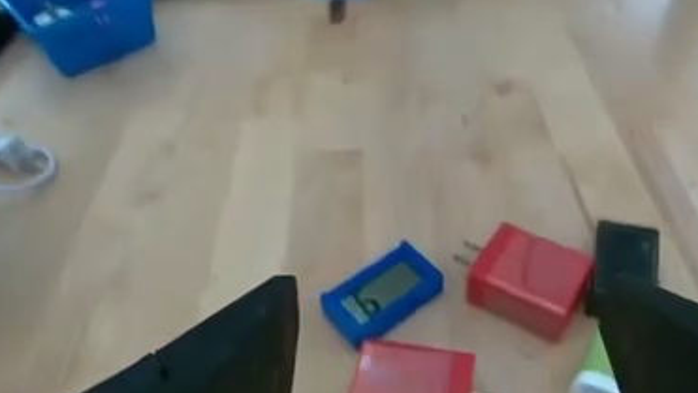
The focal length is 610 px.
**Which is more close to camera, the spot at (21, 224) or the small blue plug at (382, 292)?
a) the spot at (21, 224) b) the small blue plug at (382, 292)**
b

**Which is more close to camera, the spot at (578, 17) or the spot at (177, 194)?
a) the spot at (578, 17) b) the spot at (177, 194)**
b

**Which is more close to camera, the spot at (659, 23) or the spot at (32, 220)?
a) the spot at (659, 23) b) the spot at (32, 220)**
b

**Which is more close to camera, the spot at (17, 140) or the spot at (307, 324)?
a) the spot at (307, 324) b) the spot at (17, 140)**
a

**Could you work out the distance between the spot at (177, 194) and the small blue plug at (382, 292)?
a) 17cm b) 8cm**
a

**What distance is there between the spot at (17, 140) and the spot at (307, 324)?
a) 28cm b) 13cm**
a

